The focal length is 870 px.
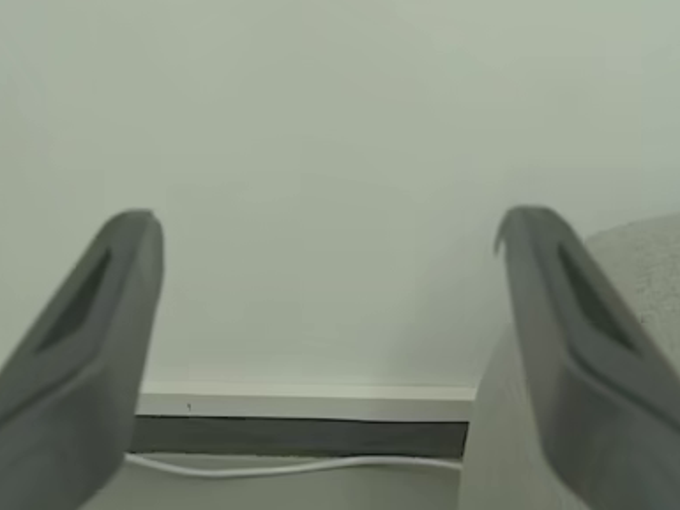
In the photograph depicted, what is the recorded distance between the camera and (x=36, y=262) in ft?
2.045

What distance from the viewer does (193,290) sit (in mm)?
628

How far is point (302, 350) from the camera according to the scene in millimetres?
650

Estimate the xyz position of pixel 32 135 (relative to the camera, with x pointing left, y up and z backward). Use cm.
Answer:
(20.2, 7.9, -56.0)

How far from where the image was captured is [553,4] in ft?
1.550

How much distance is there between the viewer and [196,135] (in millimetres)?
548

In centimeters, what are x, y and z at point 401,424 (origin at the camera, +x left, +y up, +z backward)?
(-4.7, -12.7, -68.1)

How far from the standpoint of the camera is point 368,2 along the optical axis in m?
0.483

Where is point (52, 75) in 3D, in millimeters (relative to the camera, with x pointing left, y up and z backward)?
(180, 113, -532)

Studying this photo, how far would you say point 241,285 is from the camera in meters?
0.621

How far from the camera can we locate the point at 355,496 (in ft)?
2.083

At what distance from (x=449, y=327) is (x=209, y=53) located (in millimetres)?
254

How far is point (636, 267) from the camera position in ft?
1.268
